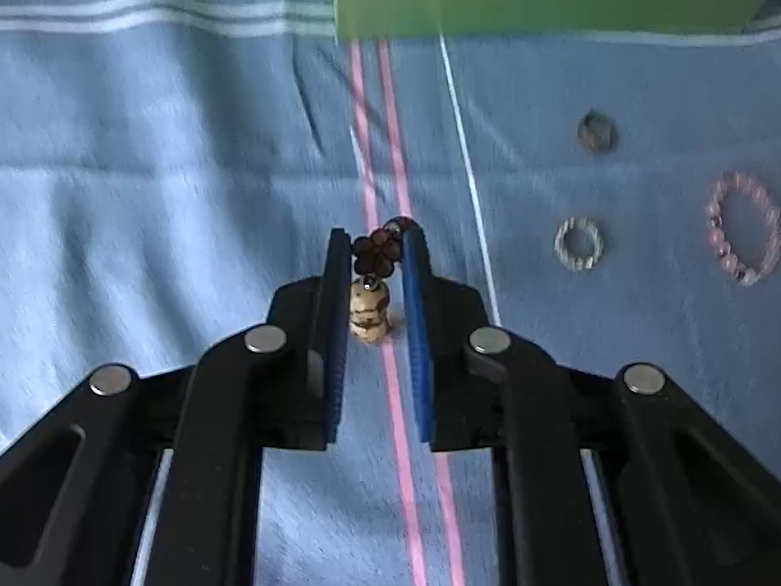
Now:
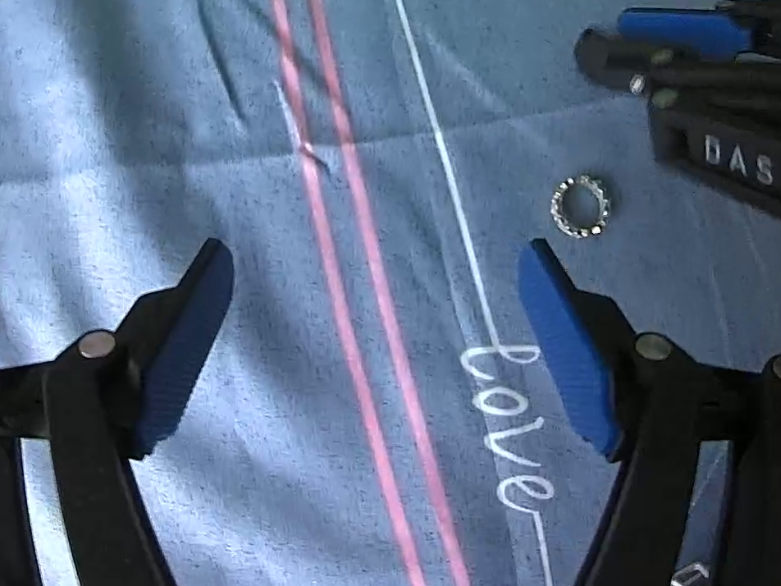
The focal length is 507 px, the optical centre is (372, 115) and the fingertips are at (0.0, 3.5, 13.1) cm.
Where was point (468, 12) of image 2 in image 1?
[502, 88]
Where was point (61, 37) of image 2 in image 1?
[176, 66]
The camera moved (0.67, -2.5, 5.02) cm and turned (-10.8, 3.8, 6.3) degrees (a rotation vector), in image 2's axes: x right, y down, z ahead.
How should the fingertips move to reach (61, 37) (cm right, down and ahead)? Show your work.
In image 1: (176, 66)
Lens distortion: too large to triangulate
Depth ≈ 17.4 cm
Right of the camera ≈ -12.5 cm
Down from the camera ≈ -3.1 cm
Offset = (right, down, depth) - fingertips = (-12.5, -3.1, 17.4) - (0.0, 3.5, 13.1) = (-12.5, -6.6, 4.3) cm
Between the fingers? no
